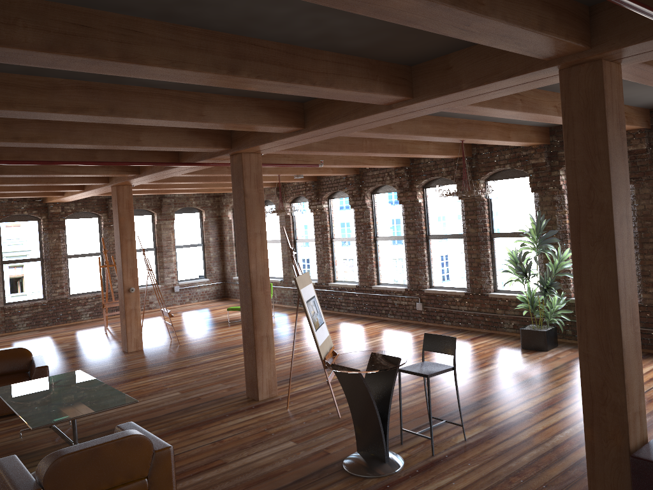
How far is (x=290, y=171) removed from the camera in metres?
11.1

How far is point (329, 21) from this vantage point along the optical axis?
3463 millimetres

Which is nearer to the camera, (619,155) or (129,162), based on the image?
(619,155)

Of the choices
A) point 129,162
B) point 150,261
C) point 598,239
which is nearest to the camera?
point 598,239

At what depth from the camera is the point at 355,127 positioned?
5.65 metres

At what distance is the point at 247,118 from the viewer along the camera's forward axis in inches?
210

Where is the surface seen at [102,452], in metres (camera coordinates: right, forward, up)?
(-1.55, 3.92, -1.62)

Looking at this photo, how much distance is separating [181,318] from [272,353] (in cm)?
756

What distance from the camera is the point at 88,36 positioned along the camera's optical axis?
300 centimetres

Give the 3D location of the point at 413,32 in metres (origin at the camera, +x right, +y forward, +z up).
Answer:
(0.58, 3.80, 1.25)

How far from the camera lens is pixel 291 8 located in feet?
10.5

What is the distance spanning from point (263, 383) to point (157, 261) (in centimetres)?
983

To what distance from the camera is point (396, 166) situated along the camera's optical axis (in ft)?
35.8

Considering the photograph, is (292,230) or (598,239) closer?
(598,239)

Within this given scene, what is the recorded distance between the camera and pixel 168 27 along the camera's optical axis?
3294mm

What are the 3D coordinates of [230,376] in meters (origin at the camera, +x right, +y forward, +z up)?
(-1.40, 8.23, -2.30)

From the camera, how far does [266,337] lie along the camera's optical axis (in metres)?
7.10

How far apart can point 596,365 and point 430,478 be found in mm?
1747

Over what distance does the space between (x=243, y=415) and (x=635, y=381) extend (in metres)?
4.26

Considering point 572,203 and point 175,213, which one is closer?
point 572,203

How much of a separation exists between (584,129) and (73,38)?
313cm

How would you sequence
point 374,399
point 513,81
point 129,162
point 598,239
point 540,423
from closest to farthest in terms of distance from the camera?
point 598,239
point 513,81
point 374,399
point 540,423
point 129,162

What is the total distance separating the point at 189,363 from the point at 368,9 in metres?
7.81
